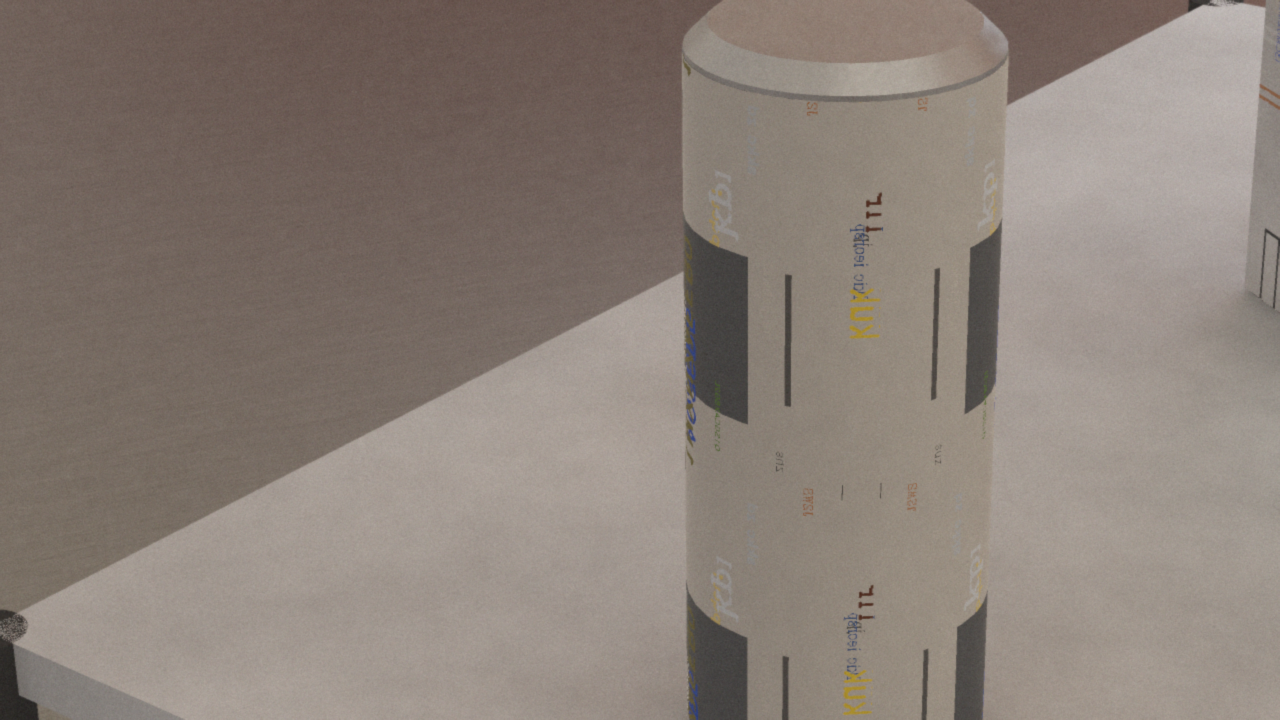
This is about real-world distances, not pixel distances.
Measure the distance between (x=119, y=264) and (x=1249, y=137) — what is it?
4.738 feet

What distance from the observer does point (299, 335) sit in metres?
2.033

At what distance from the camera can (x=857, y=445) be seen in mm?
484

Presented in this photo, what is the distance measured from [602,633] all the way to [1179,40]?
1.304 feet

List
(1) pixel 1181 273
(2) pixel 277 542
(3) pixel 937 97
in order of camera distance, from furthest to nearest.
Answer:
1. (1) pixel 1181 273
2. (2) pixel 277 542
3. (3) pixel 937 97

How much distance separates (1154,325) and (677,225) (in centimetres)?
151.4

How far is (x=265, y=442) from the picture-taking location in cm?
187.9

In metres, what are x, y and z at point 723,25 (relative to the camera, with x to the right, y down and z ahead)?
(0.014, -0.054, 0.480)

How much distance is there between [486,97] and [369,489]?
1.871 metres

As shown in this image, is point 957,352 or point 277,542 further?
point 277,542

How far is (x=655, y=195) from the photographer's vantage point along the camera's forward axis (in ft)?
7.438

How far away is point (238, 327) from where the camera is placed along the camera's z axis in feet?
6.715

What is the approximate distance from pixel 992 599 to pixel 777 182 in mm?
143

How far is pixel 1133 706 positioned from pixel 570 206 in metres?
1.721

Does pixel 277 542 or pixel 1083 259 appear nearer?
pixel 277 542

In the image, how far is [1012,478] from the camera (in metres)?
0.628

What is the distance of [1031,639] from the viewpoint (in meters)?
0.566

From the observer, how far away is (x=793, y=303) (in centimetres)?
47.5

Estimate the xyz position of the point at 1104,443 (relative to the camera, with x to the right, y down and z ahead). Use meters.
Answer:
(0.101, 0.018, 0.643)

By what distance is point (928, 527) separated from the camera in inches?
19.45

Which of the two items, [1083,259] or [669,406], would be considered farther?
[1083,259]

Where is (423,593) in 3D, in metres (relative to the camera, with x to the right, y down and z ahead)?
(-0.043, 0.046, 0.586)

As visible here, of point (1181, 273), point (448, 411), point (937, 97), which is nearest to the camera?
point (937, 97)
